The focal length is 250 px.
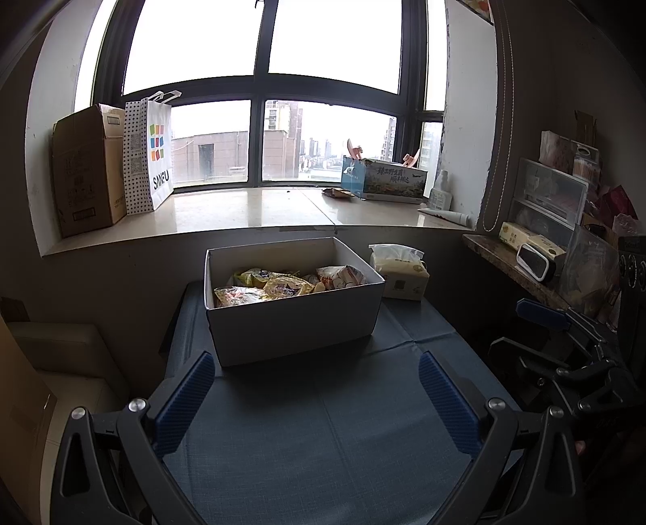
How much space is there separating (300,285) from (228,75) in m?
0.977

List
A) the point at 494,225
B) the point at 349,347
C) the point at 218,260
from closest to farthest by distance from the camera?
the point at 349,347, the point at 218,260, the point at 494,225

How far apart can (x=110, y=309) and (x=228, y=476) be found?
0.611m

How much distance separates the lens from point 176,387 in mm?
78

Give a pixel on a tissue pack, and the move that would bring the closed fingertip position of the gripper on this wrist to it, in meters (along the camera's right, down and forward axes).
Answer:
[400, 275], offset (0.186, -0.046, 0.416)

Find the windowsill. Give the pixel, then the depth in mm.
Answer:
(250, 210), 689 mm

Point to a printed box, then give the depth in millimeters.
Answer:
(384,180), 900 millimeters

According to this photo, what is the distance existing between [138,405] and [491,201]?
0.986 meters

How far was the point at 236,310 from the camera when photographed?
32.6 centimetres

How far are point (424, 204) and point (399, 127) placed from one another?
0.439 m

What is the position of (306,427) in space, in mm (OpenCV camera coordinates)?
(-17, 201, 295)

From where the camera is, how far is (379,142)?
1.085m

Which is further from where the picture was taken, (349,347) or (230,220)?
(230,220)

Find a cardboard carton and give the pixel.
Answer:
(87, 170)

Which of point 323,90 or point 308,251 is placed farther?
point 323,90

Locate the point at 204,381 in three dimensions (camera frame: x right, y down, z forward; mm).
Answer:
(-52, 46, 98)

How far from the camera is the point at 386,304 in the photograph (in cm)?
55.9

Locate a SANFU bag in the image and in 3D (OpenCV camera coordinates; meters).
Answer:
[149,154], at (-0.572, -0.427, 0.618)

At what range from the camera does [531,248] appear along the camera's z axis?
0.524 metres

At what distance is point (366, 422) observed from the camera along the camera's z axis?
1.004 feet

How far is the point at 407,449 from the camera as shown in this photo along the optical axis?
0.870ft

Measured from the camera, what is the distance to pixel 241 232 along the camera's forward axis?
55.9cm
